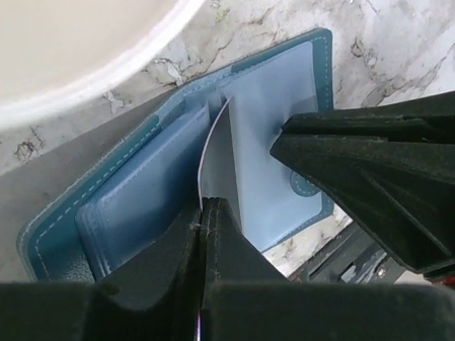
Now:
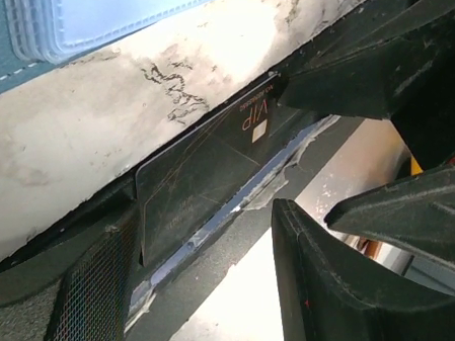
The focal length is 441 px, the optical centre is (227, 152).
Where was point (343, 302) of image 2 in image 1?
on the gripper
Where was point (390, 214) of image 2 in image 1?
moved
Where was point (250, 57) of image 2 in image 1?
hidden
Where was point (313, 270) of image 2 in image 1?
on the gripper
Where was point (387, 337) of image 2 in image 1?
on the gripper
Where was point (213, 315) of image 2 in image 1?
out of view
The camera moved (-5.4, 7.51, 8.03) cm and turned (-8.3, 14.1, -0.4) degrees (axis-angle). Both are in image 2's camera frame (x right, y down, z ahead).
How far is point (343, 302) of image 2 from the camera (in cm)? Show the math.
Same point in image 1: it moves with the camera, so can't triangulate
Estimated depth ~ 6.4 cm
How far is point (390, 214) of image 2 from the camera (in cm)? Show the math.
Same point in image 1: it moved, so can't triangulate
Estimated depth ~ 15.3 cm
